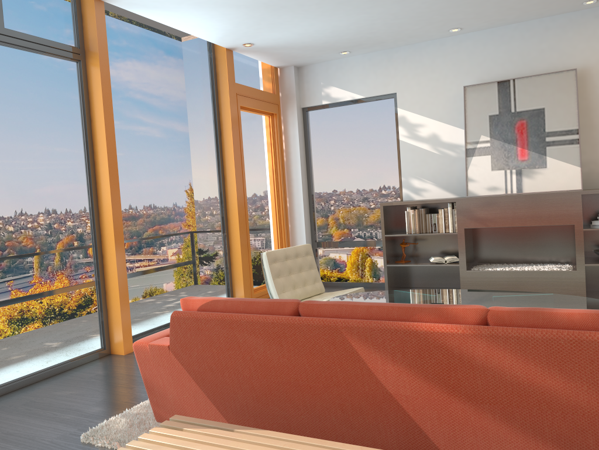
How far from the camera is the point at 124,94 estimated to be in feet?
16.5

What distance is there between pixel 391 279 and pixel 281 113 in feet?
9.41

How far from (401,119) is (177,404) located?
5.13 meters

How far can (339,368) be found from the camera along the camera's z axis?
2077 millimetres

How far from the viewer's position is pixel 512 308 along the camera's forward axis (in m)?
1.85

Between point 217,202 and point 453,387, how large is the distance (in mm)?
4746

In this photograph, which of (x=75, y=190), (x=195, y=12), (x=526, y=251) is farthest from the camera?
(x=526, y=251)

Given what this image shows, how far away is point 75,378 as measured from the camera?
4.09 metres

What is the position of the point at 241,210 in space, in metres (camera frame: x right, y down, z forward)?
(-0.71, -0.12, 6.39)

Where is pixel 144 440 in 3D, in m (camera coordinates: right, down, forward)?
(-0.64, 0.90, 2.12)

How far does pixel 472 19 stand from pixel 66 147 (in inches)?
175

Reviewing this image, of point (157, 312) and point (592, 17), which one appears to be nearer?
point (157, 312)

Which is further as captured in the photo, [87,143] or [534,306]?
[87,143]

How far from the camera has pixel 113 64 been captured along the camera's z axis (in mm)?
4917

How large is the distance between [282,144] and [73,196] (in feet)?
11.4

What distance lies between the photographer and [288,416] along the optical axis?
2.27m

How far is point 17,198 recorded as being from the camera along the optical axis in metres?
4.01

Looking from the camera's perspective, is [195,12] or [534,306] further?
[195,12]

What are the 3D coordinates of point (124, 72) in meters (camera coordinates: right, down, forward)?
(-1.70, -1.43, 5.04)

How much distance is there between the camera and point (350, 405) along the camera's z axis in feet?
6.90

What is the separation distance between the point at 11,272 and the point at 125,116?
1.84 metres

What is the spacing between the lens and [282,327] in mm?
2151

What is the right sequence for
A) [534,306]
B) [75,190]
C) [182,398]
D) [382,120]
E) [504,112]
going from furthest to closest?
1. [382,120]
2. [504,112]
3. [75,190]
4. [534,306]
5. [182,398]
